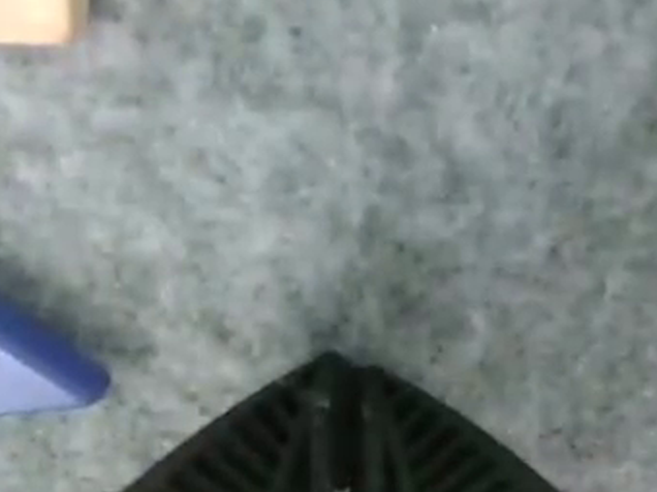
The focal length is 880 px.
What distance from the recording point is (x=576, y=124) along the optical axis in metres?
0.12

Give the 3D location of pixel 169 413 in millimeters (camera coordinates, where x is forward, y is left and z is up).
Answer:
(130, 23, -24)

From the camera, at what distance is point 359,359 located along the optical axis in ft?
0.41

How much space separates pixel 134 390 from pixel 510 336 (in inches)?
2.14

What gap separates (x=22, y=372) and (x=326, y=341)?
4.0 centimetres

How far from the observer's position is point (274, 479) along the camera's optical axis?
101 millimetres

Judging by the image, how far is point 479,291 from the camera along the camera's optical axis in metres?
0.12

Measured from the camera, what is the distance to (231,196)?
0.12m

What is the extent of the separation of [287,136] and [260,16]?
16mm

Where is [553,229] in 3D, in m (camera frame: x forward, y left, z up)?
(0.119, -0.031, 0.002)

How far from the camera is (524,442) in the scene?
129mm

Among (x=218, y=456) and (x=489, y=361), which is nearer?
(x=218, y=456)

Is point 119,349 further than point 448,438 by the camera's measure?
Yes

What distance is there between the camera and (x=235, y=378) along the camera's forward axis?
0.419 feet

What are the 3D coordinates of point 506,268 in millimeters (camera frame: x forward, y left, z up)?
(121, -25, -3)

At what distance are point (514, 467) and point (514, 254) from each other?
32mm

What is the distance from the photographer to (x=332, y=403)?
0.11m

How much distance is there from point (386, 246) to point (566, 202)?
0.03 m

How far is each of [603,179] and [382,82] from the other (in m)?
0.03

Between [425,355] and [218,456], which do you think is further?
[425,355]

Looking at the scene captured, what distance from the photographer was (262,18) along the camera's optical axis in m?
0.11
